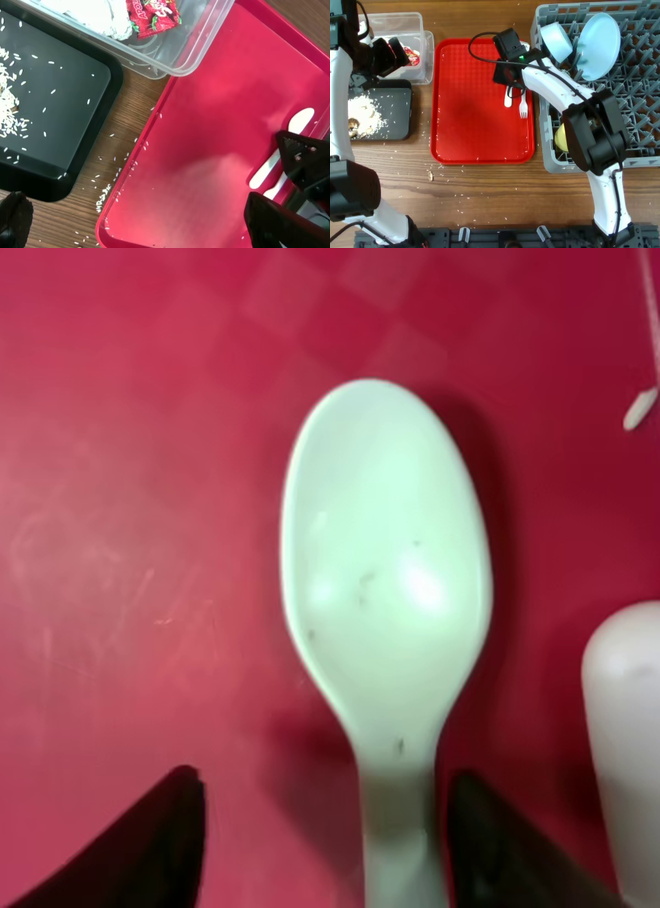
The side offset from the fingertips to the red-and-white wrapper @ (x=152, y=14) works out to 14 millimetres to the right.
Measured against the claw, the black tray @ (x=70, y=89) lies left.
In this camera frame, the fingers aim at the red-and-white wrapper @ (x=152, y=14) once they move up.
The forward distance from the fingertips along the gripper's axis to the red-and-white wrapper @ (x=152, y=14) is 181 millimetres.
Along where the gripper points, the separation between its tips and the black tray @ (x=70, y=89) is 191 millimetres.
